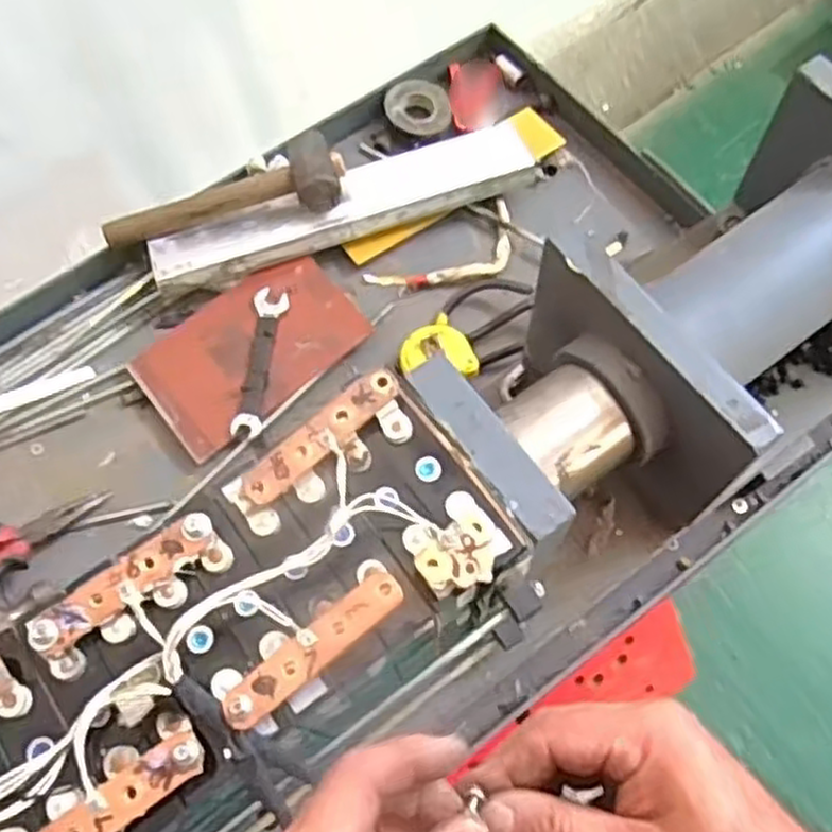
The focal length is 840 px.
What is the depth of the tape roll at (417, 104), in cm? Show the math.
Edge pixels: (383, 108), (451, 108)
Real size parallel to the image plane ≈ 7.6 cm
Size in the image = 451 − 383 = 68 px
Distance = focal length × real size ÷ size in the image = 840 × 7.6 ÷ 68 = 93.9 cm
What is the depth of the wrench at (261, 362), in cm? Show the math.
Edge pixels: (270, 287), (236, 437)
Real size parallel to the image plane ≈ 15.0 cm
Size in the image = √((270 − 236)² + (437 − 287)²) = 154 px
Distance = focal length × real size ÷ size in the image = 840 × 15.0 ÷ 154 = 81.8 cm
